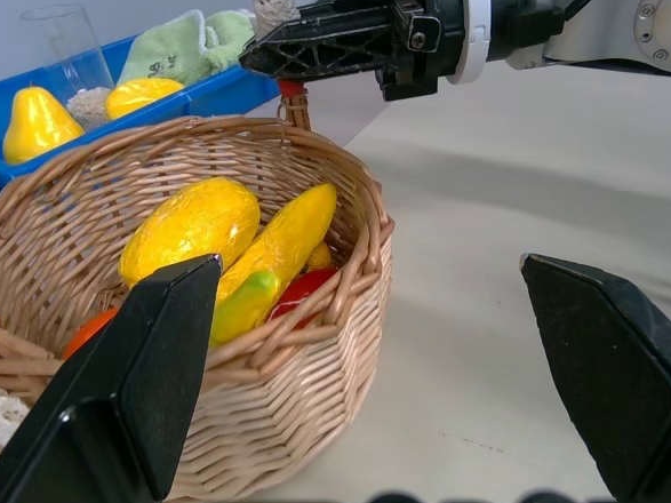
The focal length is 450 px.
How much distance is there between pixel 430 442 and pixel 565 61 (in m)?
0.197

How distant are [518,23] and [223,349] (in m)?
0.176

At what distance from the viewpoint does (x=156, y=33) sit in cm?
57.3

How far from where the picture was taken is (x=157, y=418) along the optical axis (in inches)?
2.67

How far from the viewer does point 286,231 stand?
0.784ft

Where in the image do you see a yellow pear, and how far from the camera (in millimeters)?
[37, 122], 414 millimeters

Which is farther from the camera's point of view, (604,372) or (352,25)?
(352,25)

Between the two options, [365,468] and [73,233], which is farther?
[73,233]

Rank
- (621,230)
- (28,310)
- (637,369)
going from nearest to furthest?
(637,369), (28,310), (621,230)

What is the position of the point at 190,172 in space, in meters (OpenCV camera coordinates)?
(-0.097, -0.053, 0.300)

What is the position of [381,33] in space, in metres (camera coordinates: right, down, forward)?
(0.019, -0.091, 0.187)

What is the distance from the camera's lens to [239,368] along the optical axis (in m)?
0.153

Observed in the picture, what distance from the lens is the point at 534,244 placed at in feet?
1.071

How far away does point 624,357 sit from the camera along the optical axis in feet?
0.223

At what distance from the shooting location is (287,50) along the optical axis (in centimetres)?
19.7

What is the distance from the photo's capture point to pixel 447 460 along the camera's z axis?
214mm

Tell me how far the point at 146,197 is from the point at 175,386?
0.823ft

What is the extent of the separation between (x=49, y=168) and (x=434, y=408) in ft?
0.809
